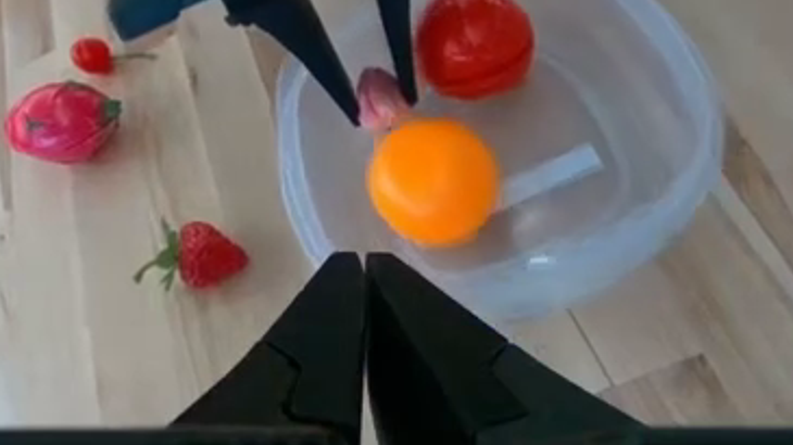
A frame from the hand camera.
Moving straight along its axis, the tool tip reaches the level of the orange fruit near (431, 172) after 171 mm.
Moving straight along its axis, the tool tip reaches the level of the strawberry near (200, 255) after 210 mm.
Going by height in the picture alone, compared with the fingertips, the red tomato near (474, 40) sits higher.
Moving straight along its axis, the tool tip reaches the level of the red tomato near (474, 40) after 207 mm.
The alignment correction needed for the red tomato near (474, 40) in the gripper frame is 60 mm to the right and 3 mm up.
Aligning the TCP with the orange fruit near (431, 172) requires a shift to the right.
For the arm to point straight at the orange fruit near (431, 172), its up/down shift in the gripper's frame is 45 mm down.
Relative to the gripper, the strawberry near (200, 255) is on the left.
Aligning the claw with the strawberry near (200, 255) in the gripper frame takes 64 mm to the left and 102 mm down.
